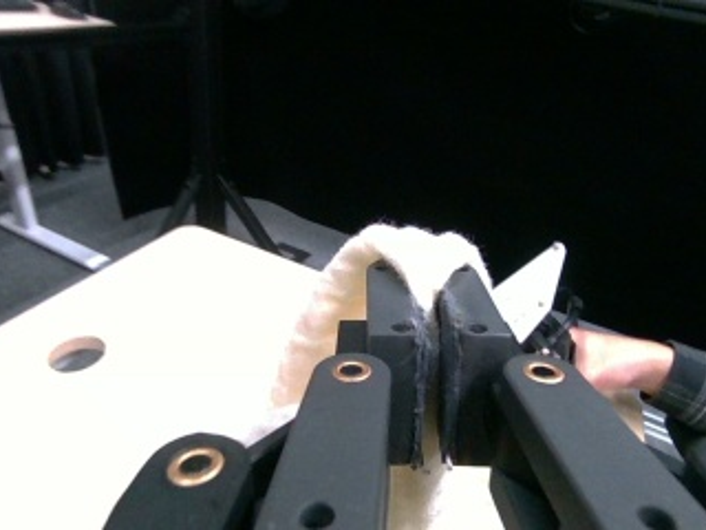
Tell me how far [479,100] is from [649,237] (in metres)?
0.49

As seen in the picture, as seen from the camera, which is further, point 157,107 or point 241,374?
point 157,107

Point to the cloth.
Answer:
(404, 248)

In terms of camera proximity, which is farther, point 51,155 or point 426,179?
point 51,155

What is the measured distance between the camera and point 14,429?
38.4 cm

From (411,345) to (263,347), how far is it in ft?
1.41

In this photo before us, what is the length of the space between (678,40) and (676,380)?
30.02 inches

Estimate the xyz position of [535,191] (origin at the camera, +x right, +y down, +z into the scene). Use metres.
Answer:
(0.434, -0.176, 1.119)

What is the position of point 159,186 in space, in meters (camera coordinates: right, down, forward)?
(-0.650, -0.265, 1.647)

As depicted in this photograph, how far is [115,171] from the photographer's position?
155.4cm

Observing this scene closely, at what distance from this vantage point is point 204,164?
143.3cm

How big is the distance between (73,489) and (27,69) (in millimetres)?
2100

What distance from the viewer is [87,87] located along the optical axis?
2.14 metres

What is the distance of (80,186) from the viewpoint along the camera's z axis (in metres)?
2.06

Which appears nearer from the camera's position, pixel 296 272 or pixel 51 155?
pixel 296 272

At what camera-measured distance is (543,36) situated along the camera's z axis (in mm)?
978

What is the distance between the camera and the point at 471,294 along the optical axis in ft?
0.30

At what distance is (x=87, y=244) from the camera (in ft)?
5.65
